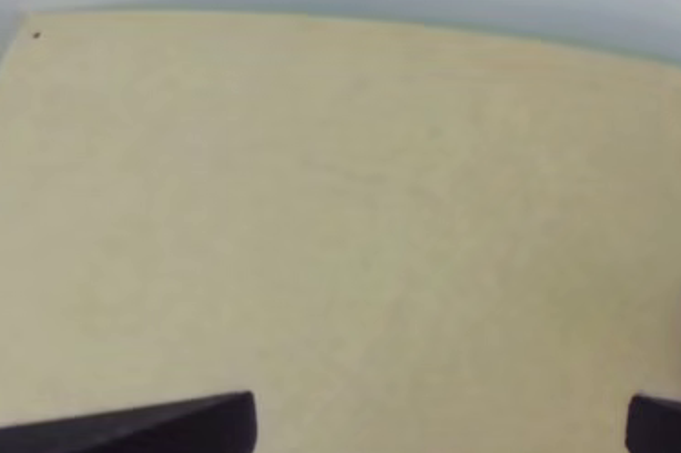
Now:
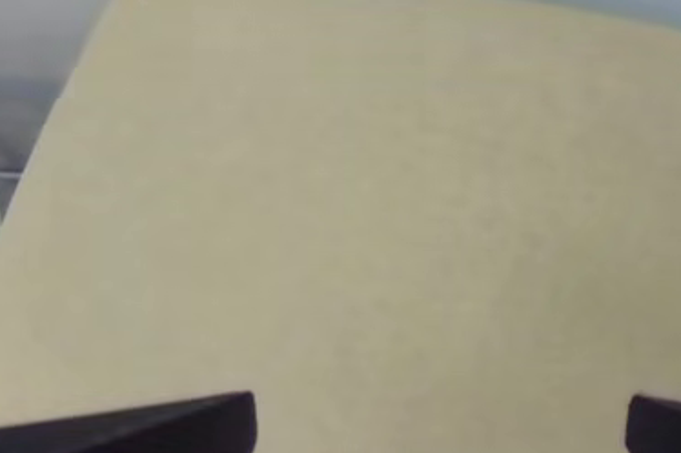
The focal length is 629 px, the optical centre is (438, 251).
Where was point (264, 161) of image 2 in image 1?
[151, 205]
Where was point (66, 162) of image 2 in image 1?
out of view
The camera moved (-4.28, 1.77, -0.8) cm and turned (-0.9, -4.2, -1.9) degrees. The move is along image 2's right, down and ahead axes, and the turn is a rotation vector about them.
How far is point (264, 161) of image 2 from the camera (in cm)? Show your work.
Match in image 1: (151, 205)
Lens distortion: too large to triangulate
Estimated depth ≈ 39.2 cm
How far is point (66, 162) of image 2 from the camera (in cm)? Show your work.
Match in image 1: out of view, so can't triangulate
Estimated depth ≈ 38.3 cm
